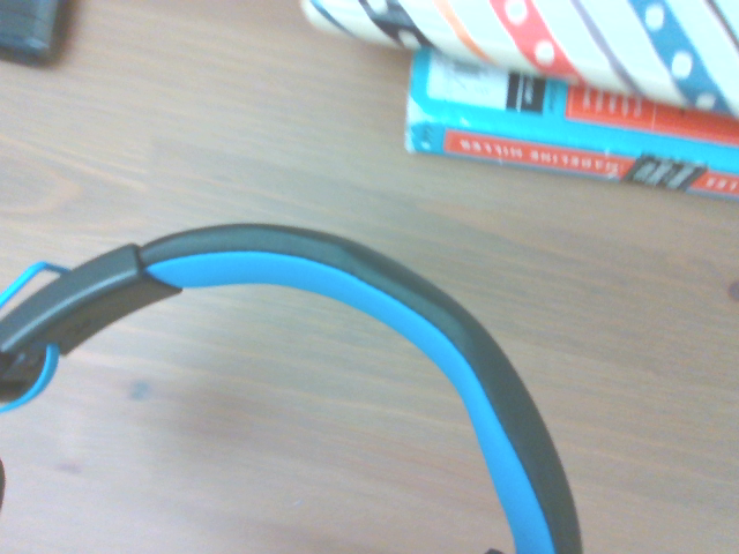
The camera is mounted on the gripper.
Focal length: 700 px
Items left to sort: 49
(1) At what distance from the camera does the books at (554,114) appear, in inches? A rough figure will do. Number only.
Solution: 9
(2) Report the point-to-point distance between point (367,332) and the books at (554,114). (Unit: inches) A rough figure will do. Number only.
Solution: 4
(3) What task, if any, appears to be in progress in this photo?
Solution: No particular task can be determined from this photo, as the items are simply lying on the surface.
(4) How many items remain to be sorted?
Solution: There are 49 items left to sort.
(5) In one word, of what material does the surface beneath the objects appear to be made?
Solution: Wood
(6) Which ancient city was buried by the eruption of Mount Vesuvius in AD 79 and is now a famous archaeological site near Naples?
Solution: Pompeii
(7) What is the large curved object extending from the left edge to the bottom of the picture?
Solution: It is the black and blue headband of a pair of headphones.
